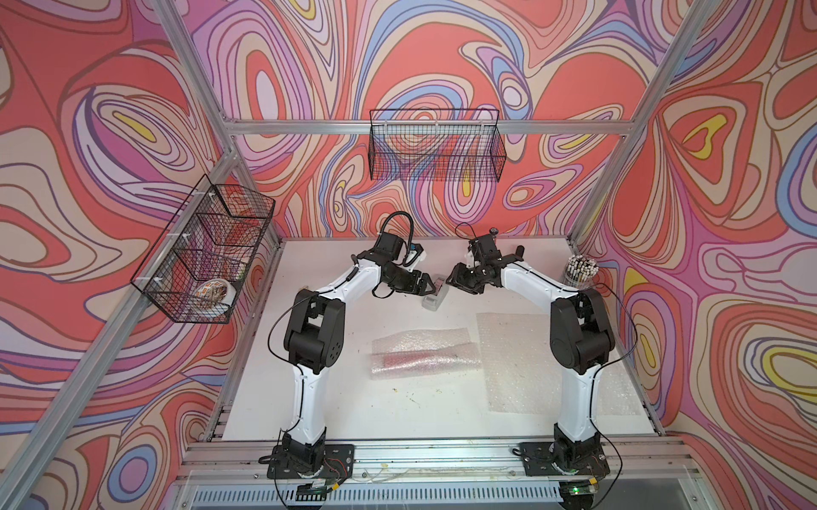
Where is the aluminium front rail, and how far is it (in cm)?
(485, 477), 73.4 cm
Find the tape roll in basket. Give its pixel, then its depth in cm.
(222, 290), 72.7 cm
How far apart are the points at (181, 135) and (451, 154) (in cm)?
74.2
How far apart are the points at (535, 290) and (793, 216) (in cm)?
44.5
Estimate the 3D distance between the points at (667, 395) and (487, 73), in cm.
97.9
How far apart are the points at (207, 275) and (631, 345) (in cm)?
120.6
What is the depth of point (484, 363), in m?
0.906
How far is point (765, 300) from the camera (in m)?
0.585
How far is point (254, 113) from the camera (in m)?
0.889
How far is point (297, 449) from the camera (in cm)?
63.5
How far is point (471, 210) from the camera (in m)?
1.172
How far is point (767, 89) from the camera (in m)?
0.582
